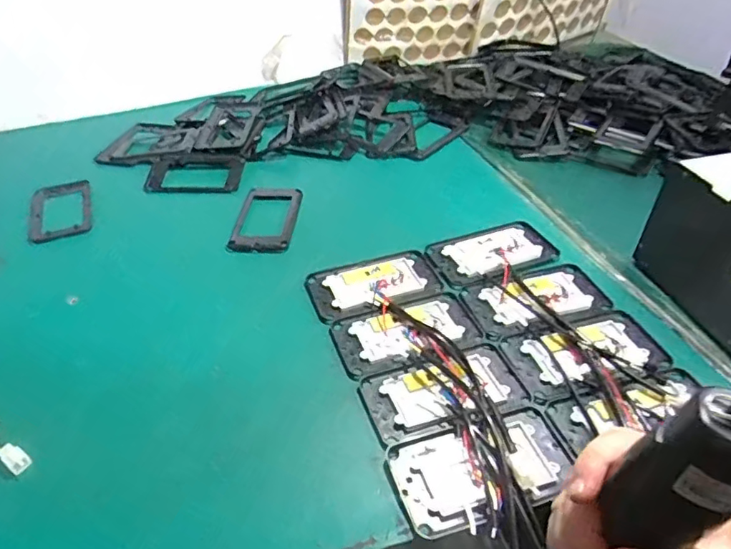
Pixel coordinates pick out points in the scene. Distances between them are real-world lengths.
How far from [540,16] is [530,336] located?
34.27 inches

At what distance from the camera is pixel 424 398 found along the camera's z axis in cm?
55.4

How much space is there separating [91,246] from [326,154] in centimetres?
42.1

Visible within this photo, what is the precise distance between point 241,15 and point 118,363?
92.7 cm

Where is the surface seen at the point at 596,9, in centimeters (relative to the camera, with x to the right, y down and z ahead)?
(53.3, -61.6, 133.7)

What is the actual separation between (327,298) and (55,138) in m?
0.714

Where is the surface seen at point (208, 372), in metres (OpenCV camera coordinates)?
(-0.180, 0.112, 0.619)

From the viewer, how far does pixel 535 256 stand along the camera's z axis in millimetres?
733

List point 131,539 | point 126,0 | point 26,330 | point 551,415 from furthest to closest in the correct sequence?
1. point 126,0
2. point 26,330
3. point 551,415
4. point 131,539

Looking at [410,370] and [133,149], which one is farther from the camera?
[133,149]

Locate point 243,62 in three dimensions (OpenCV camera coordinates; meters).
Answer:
(-0.302, -0.520, 1.347)

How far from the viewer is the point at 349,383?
579 millimetres

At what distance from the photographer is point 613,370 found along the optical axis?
22.72 inches

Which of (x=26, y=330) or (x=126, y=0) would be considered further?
(x=126, y=0)

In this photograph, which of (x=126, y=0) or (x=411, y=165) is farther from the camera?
(x=126, y=0)

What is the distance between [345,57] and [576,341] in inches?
36.15

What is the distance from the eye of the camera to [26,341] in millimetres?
626

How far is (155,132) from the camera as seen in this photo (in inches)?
41.27

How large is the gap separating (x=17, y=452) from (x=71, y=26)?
1.109 meters

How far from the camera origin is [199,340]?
65.2 centimetres

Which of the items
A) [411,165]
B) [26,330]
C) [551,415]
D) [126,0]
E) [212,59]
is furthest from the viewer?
[212,59]

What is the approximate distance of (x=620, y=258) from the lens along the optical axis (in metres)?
0.729

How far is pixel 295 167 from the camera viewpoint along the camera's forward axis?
957mm
